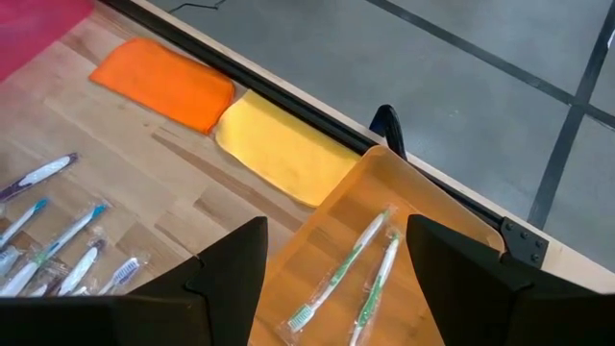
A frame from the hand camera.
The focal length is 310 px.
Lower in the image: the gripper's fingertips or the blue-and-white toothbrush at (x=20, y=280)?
the blue-and-white toothbrush at (x=20, y=280)
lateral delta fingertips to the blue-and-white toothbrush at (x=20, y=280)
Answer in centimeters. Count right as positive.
-33.6
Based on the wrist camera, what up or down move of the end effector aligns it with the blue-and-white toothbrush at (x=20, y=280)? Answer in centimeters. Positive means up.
-17.6
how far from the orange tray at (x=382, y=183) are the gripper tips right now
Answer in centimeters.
31.5
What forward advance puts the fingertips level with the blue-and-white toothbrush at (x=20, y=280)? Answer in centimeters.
18.2
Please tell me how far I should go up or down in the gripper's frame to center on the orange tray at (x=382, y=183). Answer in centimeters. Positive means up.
-10.2
